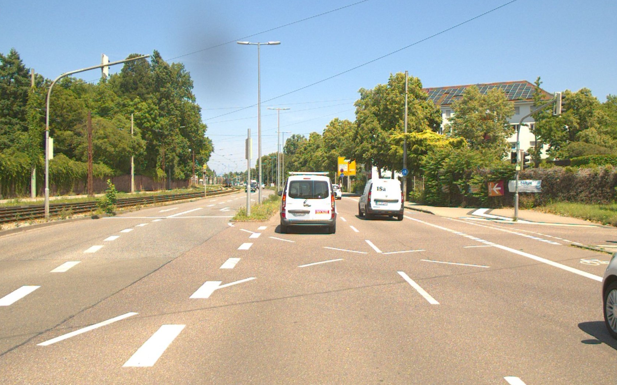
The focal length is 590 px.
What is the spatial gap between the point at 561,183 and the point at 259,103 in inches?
683

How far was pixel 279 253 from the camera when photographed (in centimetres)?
1324

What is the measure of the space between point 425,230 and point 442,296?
475 inches

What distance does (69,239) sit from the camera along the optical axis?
16463 millimetres

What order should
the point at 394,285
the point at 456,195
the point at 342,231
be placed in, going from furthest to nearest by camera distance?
the point at 456,195
the point at 342,231
the point at 394,285

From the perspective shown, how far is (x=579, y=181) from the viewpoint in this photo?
106ft

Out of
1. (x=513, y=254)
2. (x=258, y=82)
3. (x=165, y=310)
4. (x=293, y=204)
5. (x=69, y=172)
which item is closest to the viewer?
(x=165, y=310)

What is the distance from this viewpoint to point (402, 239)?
54.2 ft

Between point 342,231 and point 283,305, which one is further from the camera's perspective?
point 342,231

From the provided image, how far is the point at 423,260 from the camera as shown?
40.2 ft

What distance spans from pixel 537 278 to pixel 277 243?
23.3 feet

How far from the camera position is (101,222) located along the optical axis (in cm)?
2415

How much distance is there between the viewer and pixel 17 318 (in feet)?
22.6

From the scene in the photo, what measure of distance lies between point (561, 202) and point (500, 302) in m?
27.1

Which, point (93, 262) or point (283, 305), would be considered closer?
point (283, 305)

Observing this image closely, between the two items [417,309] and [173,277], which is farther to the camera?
[173,277]

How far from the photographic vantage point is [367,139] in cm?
7764

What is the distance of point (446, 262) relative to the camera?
11.8 meters

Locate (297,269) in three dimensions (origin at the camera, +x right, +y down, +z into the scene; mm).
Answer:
(-195, 1312, 10630)

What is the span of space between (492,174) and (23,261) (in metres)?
30.1

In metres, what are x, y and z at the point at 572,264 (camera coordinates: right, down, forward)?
(5.21, 1.36, 11.65)

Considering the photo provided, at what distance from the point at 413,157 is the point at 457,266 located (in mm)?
40454

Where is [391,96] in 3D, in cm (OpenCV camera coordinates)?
(1084, -1186, 7670)
